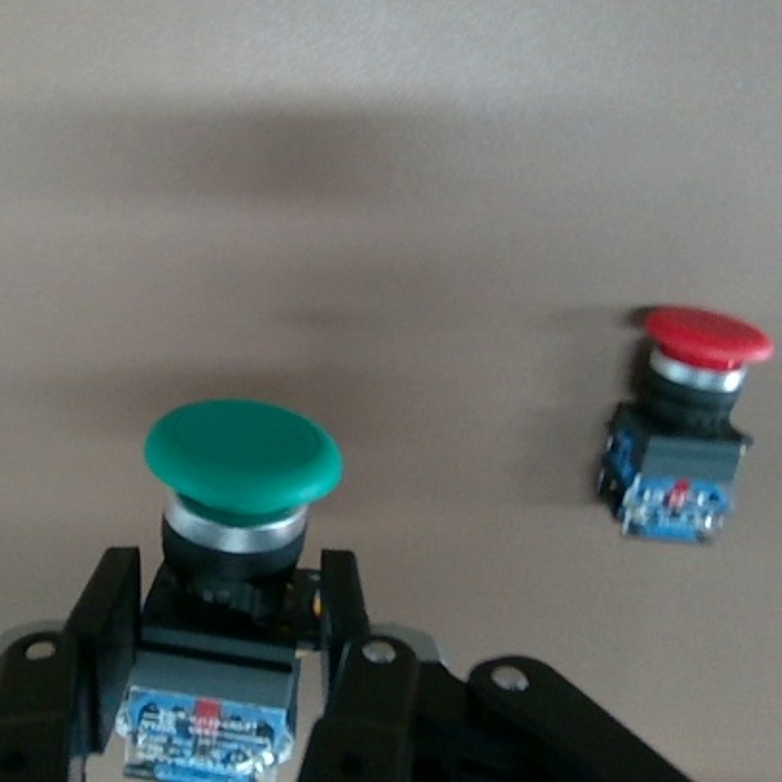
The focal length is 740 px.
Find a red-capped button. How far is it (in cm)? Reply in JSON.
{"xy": [702, 340], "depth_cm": 24.0}
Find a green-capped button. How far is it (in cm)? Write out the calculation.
Position in the image: (246, 457)
Opposite edges: (146, 458), (340, 458)
Size in pixels = 340 - 146 = 194 px
Physical size ~ 3.8 cm
Depth = focal length * physical size / size in pixels = 740 * 3.8 / 194 = 14.5 cm
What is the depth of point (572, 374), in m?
0.27
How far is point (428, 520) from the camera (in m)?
0.29
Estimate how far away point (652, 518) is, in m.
0.26
